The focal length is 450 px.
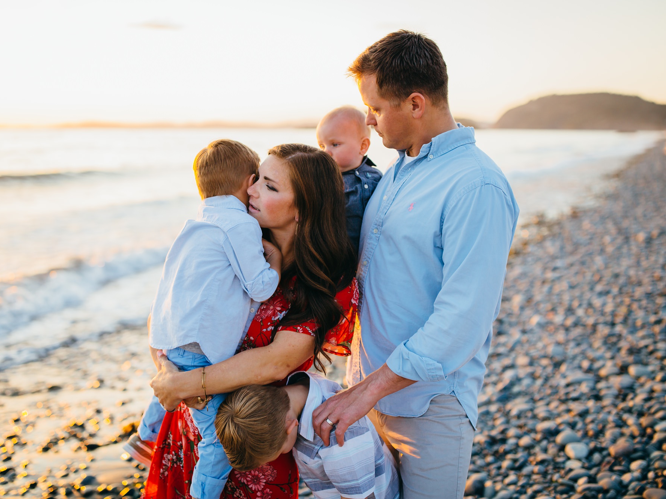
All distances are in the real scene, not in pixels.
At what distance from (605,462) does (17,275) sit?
825 centimetres

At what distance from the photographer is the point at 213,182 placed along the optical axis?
2.11m

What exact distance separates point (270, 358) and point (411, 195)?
911mm

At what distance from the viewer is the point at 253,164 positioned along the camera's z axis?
85.8 inches

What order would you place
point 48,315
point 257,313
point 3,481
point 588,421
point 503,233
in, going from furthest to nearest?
point 48,315
point 588,421
point 3,481
point 257,313
point 503,233

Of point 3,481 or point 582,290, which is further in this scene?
point 582,290

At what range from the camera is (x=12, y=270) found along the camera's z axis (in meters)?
7.64

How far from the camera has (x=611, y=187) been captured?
1820 cm

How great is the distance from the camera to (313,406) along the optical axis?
187 cm

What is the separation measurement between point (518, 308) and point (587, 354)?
148 cm

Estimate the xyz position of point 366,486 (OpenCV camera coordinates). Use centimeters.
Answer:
(14, 97, 185)

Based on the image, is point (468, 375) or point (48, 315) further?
point (48, 315)

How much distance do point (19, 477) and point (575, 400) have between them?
4.48 meters

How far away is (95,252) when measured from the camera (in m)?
9.15

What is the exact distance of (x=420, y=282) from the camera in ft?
6.18

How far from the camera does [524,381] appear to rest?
447 centimetres

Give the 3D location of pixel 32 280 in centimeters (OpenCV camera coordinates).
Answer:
(-484, 49, 710)

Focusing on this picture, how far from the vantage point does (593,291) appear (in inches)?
258

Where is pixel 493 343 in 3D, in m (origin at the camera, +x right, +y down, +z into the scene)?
(1.87, 1.10, 5.33)

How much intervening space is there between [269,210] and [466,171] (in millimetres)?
851

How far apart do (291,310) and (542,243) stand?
8.91 metres

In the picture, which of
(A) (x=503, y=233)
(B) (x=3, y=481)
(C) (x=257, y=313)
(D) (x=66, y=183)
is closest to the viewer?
(A) (x=503, y=233)

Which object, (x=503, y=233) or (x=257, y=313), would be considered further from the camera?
(x=257, y=313)
